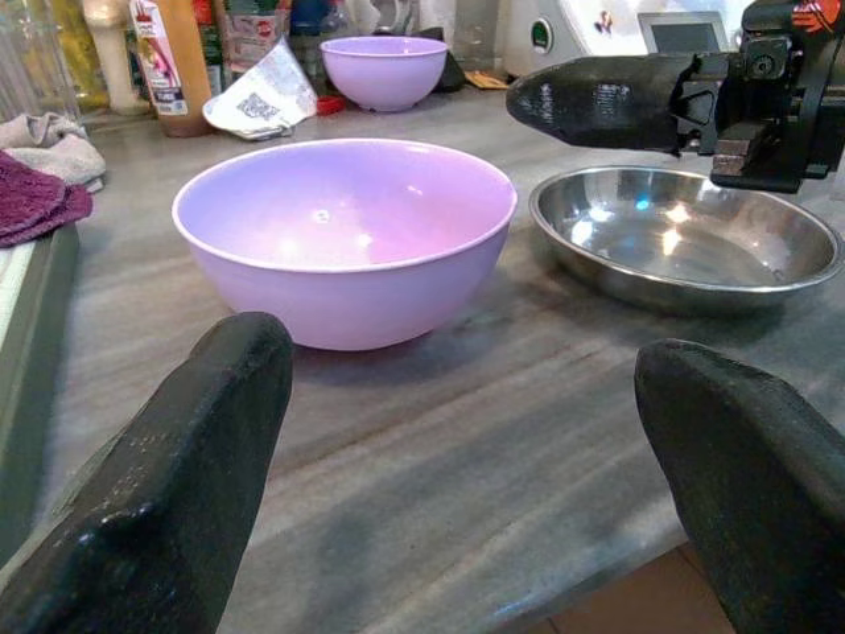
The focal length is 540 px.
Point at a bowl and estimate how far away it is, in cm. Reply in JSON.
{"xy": [362, 241], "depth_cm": 28.7}
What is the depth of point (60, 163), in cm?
37.6
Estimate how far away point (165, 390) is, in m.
0.069
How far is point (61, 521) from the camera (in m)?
0.053
